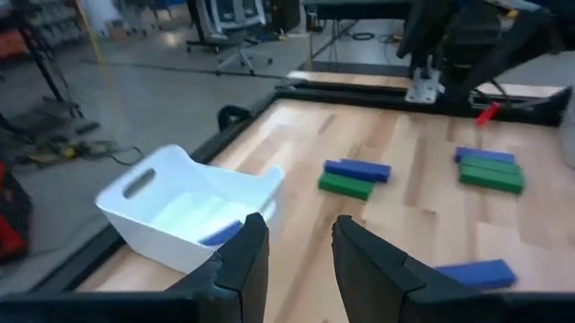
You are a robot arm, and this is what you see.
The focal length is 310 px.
[INFO] the blue block at (x=485, y=274) gripper-relative location: Right by 199 mm, down by 141 mm and forward by 155 mm.
[INFO] the white bin at (x=190, y=198) approach depth from the fingertips: 326 mm.
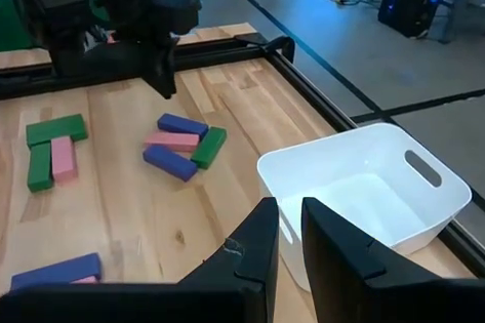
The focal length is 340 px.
[INFO] the dark blue block at (x=79, y=268) gripper-relative location: Left by 190 mm, down by 158 mm and forward by 168 mm.
[INFO] the white bin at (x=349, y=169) approach depth from the fingertips: 310 mm.
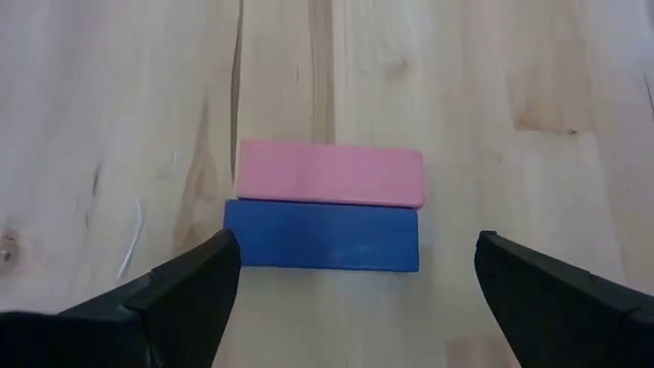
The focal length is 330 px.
[INFO] the pink block at (x=289, y=172) gripper-relative location: Left by 26 mm, up by 17 mm and forward by 27 mm.
[INFO] the dark blue block at (x=305, y=235) approach depth from the fingertips: 14 mm.
